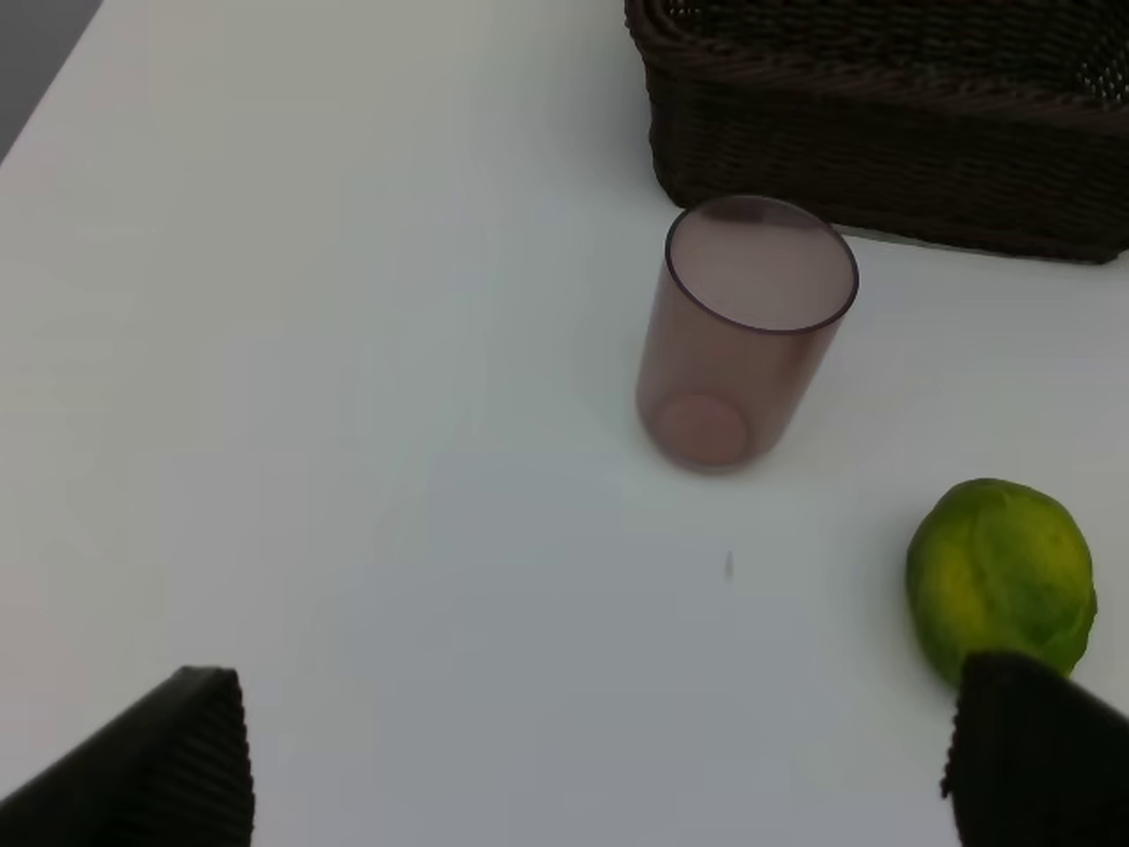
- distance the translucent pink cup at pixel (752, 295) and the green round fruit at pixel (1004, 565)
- Around 13.2 cm.
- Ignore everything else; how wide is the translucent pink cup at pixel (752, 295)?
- Around 6.4 cm.
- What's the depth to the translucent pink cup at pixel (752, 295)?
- Around 40.9 cm.
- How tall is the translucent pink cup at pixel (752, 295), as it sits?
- Around 9.7 cm.
